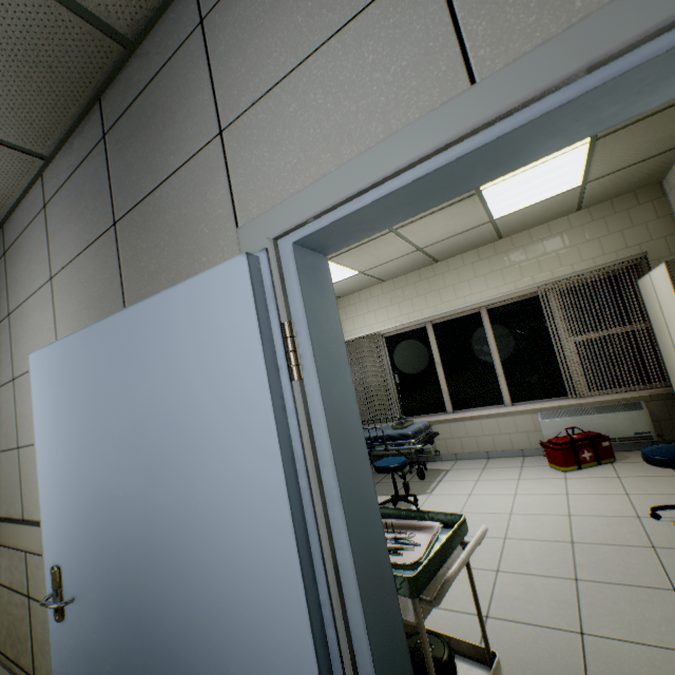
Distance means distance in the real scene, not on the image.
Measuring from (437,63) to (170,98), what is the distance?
118 centimetres

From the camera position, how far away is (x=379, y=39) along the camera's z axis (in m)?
0.91

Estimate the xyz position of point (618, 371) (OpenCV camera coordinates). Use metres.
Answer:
(3.84, 0.47, 4.61)

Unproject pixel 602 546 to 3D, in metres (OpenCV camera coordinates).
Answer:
(2.02, 1.60, 2.58)

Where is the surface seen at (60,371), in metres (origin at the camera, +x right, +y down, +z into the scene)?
(-1.24, 0.15, 1.51)

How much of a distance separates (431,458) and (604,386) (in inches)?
108

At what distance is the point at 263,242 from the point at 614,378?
5.17 metres

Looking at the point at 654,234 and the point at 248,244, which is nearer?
the point at 248,244

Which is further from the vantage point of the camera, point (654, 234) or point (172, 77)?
point (654, 234)

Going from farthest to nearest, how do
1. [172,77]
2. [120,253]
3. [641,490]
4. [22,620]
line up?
[641,490] > [22,620] > [120,253] > [172,77]

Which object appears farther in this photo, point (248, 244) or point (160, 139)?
point (160, 139)

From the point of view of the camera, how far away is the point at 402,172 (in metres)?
0.86

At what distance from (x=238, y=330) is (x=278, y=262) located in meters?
0.25

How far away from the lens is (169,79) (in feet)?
4.70

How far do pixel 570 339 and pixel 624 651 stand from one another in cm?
401

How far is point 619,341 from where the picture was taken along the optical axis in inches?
181

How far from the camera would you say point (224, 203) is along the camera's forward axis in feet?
4.06

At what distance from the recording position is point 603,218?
4.61 m

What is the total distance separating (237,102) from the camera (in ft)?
3.95

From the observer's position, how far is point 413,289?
6.03 metres

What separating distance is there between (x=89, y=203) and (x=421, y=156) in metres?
1.87

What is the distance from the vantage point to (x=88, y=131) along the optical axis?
1.84 metres

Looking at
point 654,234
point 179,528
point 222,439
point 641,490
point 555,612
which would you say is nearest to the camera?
point 222,439
